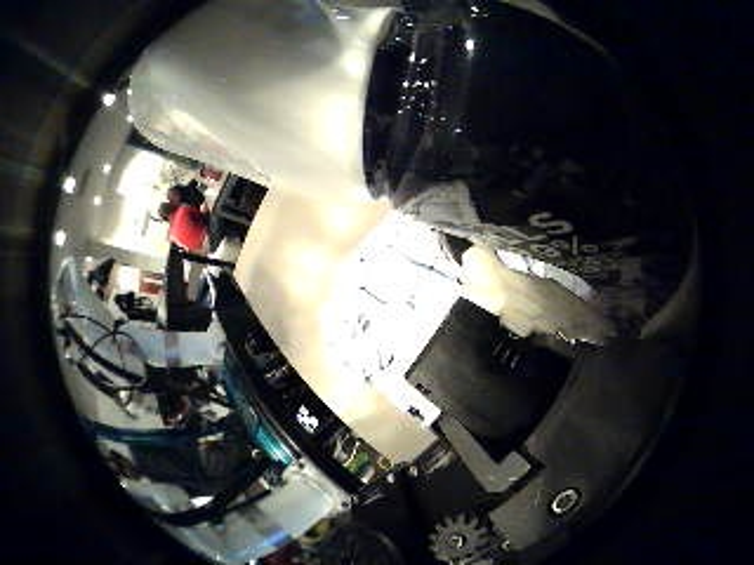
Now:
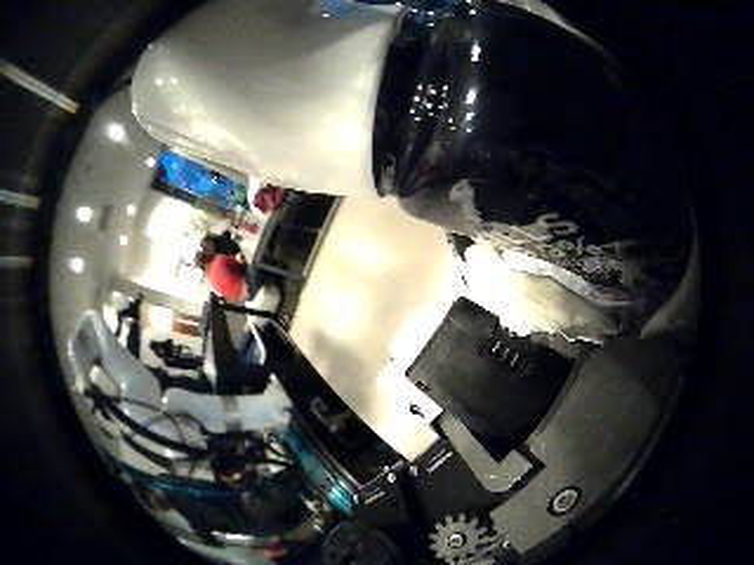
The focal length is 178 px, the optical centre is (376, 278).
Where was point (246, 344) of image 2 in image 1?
[201, 295]
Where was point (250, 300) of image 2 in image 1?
[212, 251]
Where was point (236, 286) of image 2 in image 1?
[198, 236]
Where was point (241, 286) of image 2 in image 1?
[203, 236]
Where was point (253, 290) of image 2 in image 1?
[216, 241]
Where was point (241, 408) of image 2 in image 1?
[181, 343]
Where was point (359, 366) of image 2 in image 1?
[283, 299]
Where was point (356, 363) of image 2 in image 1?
[281, 297]
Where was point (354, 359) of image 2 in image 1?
[280, 293]
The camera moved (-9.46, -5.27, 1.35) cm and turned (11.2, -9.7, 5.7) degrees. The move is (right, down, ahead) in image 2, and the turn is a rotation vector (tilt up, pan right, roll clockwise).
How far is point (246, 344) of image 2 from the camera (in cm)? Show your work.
Match in image 1: (201, 295)
Lens distortion: too large to triangulate
Depth by eye ≈ 91.3 cm
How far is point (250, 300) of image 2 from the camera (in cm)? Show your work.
Match in image 1: (212, 251)
Lens distortion: too large to triangulate
Depth by eye ≈ 182.6 cm
